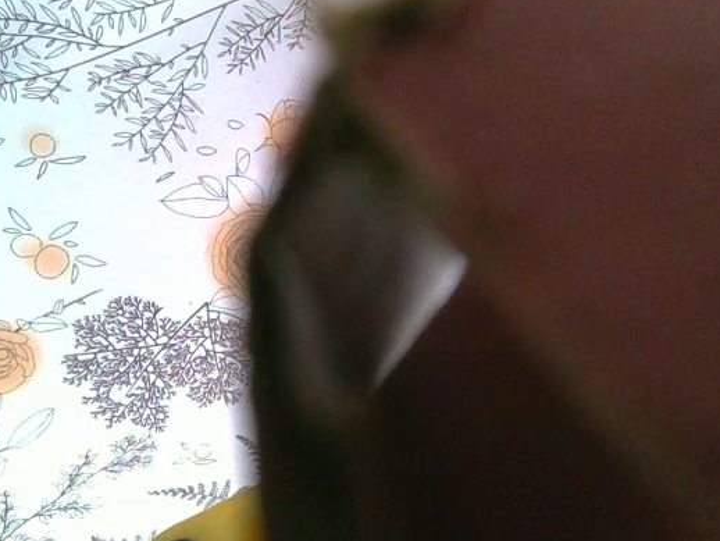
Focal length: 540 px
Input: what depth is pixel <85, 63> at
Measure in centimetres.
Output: 19 cm.
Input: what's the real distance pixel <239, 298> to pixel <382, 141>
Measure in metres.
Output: Approximately 0.11 m.
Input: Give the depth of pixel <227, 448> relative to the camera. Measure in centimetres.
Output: Maybe 24 cm.
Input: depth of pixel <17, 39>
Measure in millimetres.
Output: Roughly 186 mm from the viewpoint.
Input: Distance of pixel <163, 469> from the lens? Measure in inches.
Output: 9 in from the camera.
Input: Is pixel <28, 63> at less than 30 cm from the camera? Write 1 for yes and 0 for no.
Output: 1
